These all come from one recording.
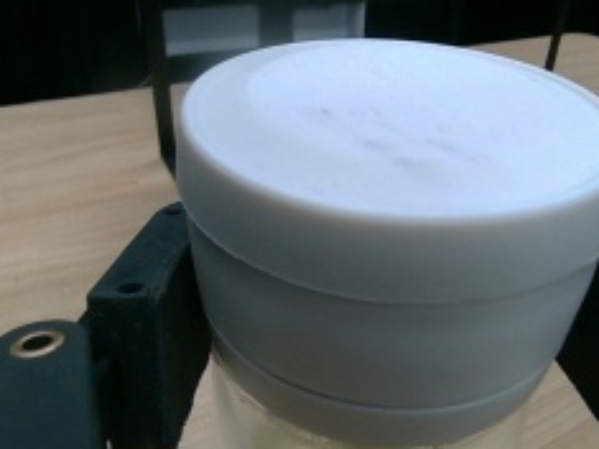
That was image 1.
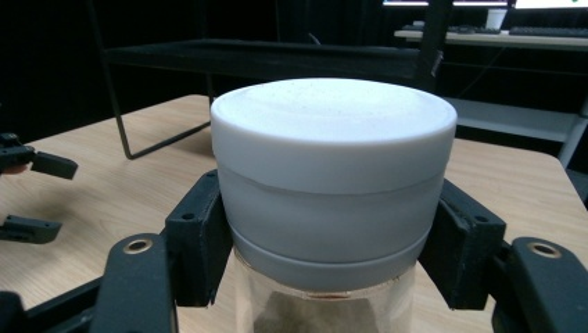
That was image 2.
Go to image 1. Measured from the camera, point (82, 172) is 0.334 metres away.
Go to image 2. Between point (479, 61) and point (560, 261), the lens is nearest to point (560, 261).
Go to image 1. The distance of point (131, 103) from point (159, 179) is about 0.131 metres.
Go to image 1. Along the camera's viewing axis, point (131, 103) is 0.430 metres out.
